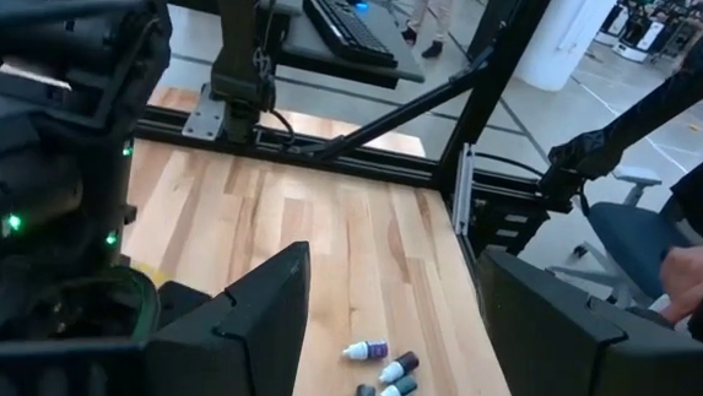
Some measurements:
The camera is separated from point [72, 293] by 23.2 centimetres.
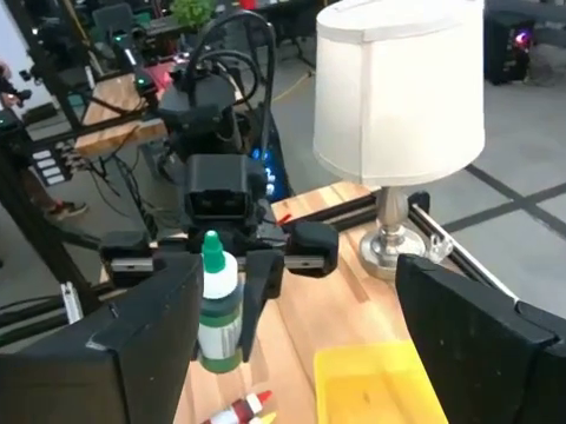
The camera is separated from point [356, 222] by 88.8 centimetres.
